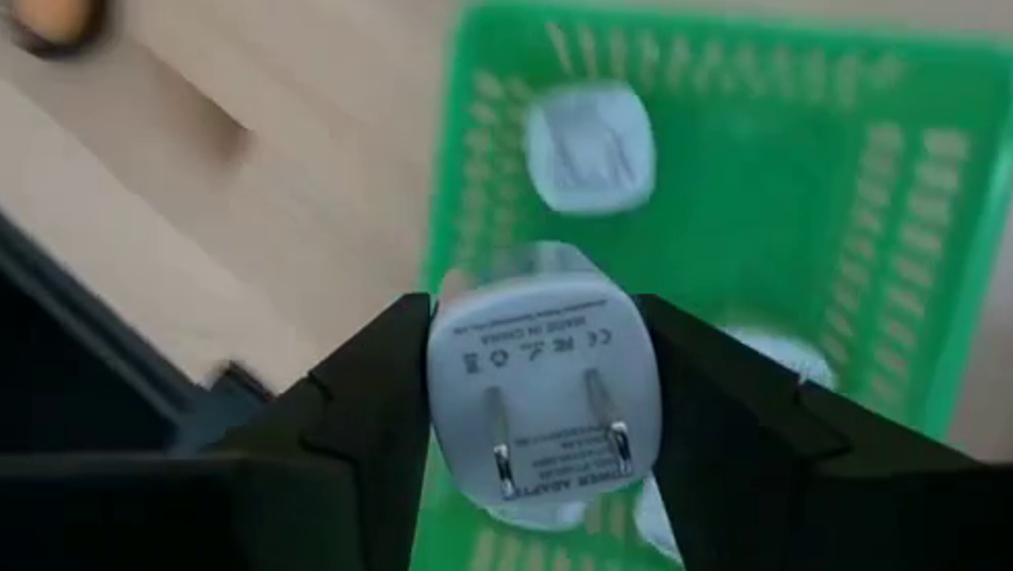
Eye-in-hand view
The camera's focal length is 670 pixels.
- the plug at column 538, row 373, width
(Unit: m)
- Around 0.028 m
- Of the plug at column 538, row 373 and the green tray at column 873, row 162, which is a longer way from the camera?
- The green tray
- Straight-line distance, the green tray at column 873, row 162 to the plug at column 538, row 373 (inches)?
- Around 5.7 in
